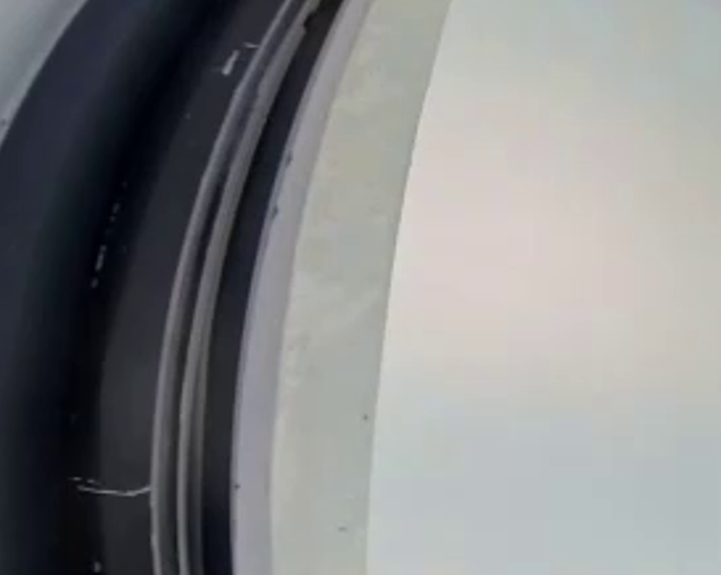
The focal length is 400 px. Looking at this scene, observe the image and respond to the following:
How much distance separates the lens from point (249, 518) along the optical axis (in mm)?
191

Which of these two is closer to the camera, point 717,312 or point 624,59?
point 717,312

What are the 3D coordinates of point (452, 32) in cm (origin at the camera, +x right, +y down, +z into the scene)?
(5.5, -20.3, 30.5)

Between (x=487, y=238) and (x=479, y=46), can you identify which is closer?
(x=487, y=238)

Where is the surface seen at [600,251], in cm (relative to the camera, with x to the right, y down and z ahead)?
(15.7, -3.2, 24.2)

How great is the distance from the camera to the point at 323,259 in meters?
0.250

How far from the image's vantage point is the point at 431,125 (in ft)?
0.909

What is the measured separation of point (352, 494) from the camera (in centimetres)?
20.9

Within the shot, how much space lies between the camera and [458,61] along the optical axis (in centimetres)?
29.5

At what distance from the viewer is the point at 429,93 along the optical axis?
0.938 ft

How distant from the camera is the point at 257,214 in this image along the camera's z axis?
0.203 m

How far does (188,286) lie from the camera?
6.36 inches

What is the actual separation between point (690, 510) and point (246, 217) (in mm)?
326

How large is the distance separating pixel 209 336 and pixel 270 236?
0.251 ft

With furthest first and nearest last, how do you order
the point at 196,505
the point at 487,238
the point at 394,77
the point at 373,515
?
1. the point at 394,77
2. the point at 487,238
3. the point at 373,515
4. the point at 196,505

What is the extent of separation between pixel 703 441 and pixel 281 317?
11.56 inches

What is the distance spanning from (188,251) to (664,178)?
0.317m

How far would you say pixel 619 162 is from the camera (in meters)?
0.264

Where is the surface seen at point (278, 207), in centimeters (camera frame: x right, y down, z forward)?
(-4.4, -4.3, 23.3)

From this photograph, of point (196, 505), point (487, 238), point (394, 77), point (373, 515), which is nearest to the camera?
point (196, 505)

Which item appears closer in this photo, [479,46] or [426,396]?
[426,396]

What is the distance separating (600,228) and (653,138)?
0.112 m

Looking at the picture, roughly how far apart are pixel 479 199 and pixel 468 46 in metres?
0.138
